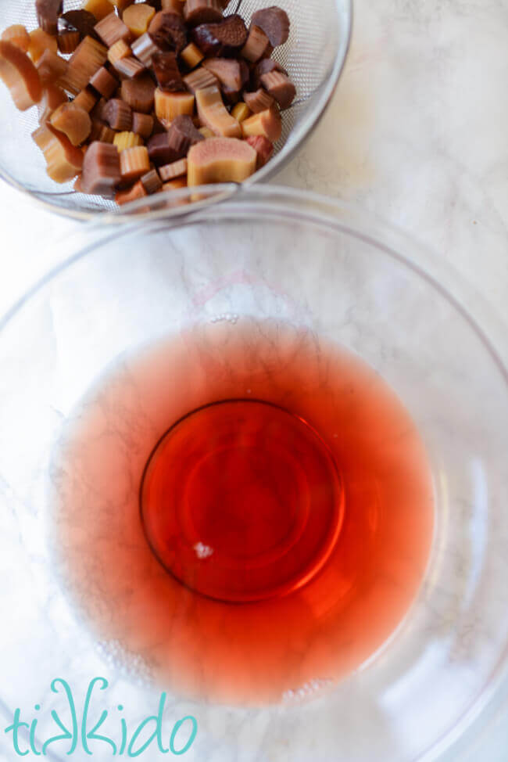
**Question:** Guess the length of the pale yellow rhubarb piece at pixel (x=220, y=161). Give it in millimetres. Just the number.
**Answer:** 27

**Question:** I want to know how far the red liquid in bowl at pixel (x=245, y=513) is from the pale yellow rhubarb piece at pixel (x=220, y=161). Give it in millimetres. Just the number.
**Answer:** 145

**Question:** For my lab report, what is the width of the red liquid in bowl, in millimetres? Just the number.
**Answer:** 157

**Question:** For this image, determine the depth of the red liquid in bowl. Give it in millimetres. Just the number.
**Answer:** 413

